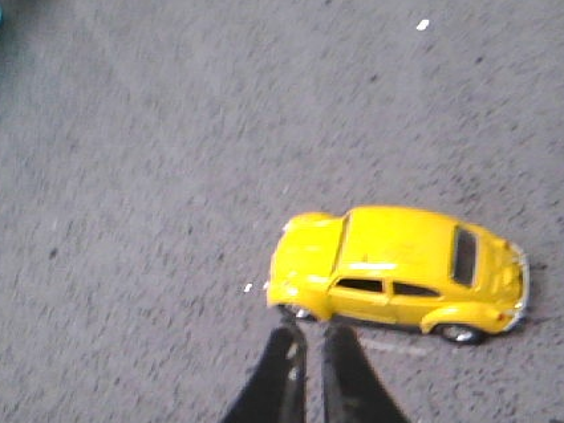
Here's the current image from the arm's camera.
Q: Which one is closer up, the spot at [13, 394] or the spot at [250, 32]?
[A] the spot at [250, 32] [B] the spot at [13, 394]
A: B
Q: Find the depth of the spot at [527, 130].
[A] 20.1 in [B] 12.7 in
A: B
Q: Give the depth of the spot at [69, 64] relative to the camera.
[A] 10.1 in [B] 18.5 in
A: B
